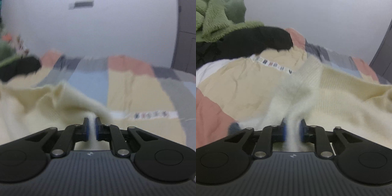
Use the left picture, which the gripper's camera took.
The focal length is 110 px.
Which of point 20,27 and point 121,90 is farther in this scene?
point 20,27

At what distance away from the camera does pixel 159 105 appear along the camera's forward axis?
0.999ft

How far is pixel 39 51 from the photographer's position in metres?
1.552

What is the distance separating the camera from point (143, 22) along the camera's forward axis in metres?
1.145

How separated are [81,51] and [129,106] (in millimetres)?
1415

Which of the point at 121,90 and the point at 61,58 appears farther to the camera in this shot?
the point at 61,58

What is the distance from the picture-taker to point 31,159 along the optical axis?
0.044 meters

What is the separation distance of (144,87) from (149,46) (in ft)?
4.200

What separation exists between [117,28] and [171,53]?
0.880 metres

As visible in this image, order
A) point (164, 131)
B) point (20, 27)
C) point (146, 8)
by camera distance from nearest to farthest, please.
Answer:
1. point (164, 131)
2. point (146, 8)
3. point (20, 27)

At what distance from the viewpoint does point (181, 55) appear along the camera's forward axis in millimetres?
1094

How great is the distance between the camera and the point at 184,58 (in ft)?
3.389

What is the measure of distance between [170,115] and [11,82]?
2.116 ft

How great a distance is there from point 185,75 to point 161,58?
3.493ft

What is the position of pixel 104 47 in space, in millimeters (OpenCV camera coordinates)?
(103, -694, 1431)

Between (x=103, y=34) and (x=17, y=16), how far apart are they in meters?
1.562

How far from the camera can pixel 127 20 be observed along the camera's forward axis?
1.173m

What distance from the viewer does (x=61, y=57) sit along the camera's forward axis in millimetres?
627

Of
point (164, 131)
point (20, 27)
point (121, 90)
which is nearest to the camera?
point (164, 131)

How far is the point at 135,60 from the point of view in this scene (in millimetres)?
530

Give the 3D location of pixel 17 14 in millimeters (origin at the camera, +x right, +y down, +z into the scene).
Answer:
(-1372, -1439, 1128)

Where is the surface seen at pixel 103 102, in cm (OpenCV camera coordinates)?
(1.7, 1.2, 32.0)

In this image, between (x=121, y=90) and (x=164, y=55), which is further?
(x=164, y=55)
